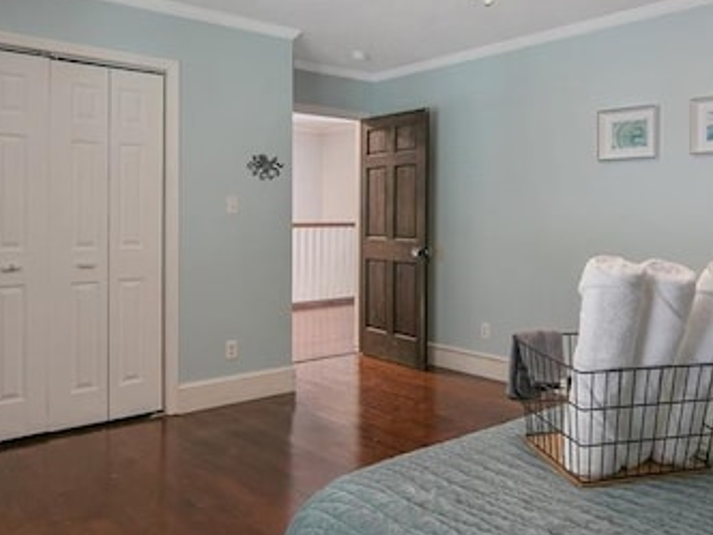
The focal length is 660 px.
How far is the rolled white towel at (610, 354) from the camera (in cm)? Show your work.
Edges: (616, 256), (591, 481)
Physical span ≈ 35.8 cm
Apparent span = √((616 - 591)² + (481 - 256)²) = 226 px
Depth = focal length × physical span / apparent span = 660 × 35.8 / 226 = 104.5 cm
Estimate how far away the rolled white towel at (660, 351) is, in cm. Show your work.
Edges: (665, 260), (647, 462)
Physical span ≈ 33.2 cm
Apparent span = √((665 - 647)² + (462 - 260)²) = 203 px
Depth = focal length × physical span / apparent span = 660 × 33.2 / 203 = 107.9 cm
